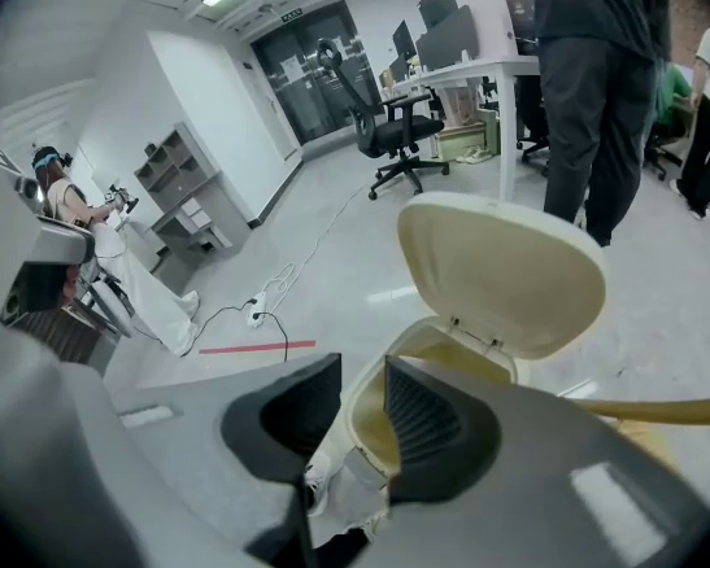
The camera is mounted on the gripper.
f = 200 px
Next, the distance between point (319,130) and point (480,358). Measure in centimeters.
About 439.9 centimeters.

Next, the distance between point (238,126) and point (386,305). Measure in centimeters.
About 265.5 centimeters.

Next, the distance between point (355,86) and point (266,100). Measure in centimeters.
About 161.6 centimeters.

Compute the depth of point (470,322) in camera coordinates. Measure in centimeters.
About 25.2 centimeters.

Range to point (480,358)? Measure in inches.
About 10.3 inches.

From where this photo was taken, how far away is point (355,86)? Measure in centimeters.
About 253.8 centimeters.

